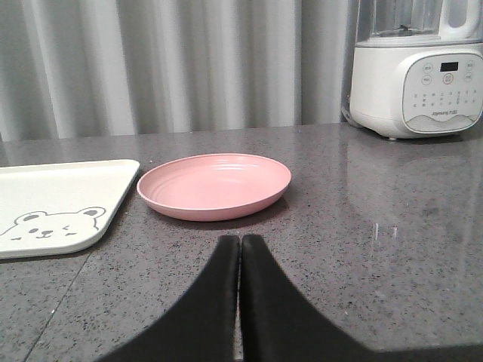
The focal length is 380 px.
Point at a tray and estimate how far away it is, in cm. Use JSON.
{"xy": [59, 207], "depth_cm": 46.8}
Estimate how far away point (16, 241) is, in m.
0.39
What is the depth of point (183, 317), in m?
0.07
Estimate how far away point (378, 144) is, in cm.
67.2
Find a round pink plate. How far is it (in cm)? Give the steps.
Pixel: (216, 186)
Opposite edges: (137, 190), (287, 184)
Apparent size = sqrt((287 - 137)^2 + (190 - 184)^2) = 150 px
True size: about 18.2 cm
Distance = focal length * true size / apparent size = 380 * 18.2 / 150 = 46.1 cm
